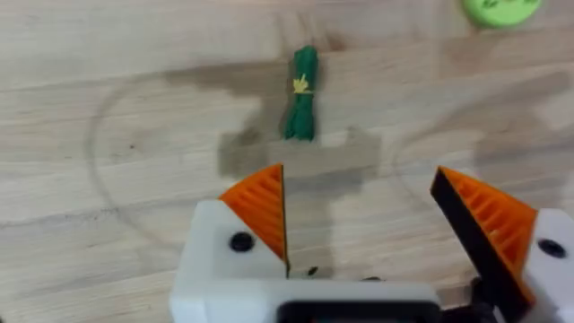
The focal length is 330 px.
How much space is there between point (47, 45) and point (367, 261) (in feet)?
1.432

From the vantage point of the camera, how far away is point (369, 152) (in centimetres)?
39.4

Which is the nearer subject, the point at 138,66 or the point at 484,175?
the point at 138,66

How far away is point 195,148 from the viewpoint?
368mm

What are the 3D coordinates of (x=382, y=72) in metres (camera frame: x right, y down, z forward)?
(0.114, -0.107, 0.379)

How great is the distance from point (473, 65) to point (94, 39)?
0.426 meters

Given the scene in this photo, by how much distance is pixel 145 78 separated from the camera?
349 millimetres

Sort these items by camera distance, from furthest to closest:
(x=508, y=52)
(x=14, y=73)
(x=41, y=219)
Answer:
(x=508, y=52)
(x=41, y=219)
(x=14, y=73)

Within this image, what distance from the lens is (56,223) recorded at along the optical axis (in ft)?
1.200

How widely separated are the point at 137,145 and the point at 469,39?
0.401 metres

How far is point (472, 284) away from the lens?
0.448 metres

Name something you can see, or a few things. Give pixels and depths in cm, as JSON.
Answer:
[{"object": "vegetable", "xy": [301, 94], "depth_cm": 35.2}]

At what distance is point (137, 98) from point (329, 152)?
0.729 feet

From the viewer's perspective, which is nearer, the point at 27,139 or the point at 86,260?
the point at 27,139

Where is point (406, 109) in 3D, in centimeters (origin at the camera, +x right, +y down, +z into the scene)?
(14.6, -6.6, 39.0)

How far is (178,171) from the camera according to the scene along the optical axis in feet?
1.216

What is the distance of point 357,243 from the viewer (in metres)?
0.415

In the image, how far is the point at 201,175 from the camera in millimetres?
374
